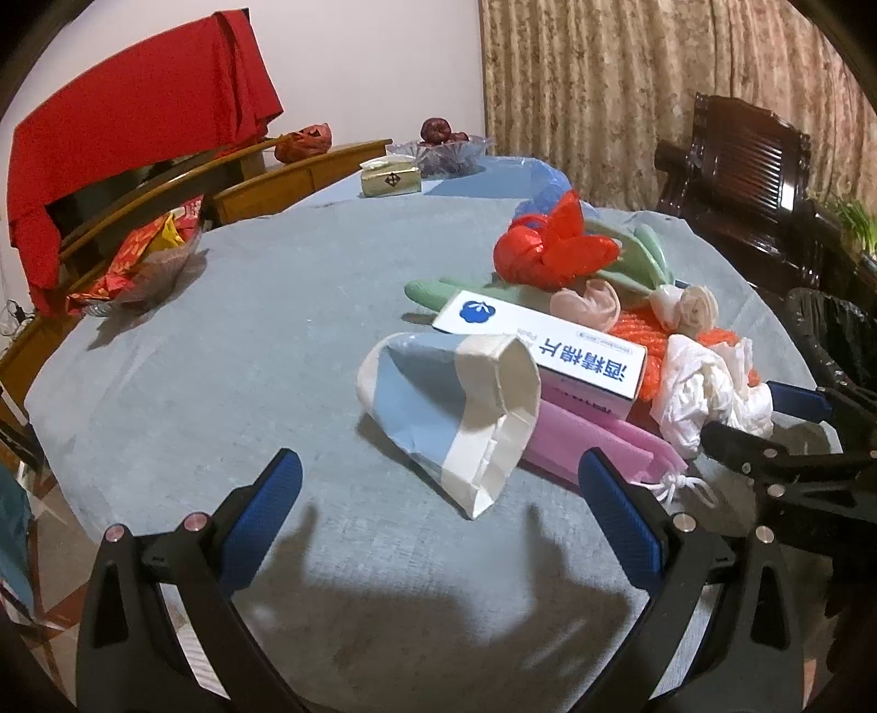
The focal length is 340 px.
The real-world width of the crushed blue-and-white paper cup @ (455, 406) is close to 8cm.
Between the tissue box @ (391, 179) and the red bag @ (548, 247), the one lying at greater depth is the tissue box.
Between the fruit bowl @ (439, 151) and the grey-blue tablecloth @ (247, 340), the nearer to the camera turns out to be the grey-blue tablecloth.
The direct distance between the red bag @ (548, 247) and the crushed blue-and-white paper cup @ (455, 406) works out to 11cm.
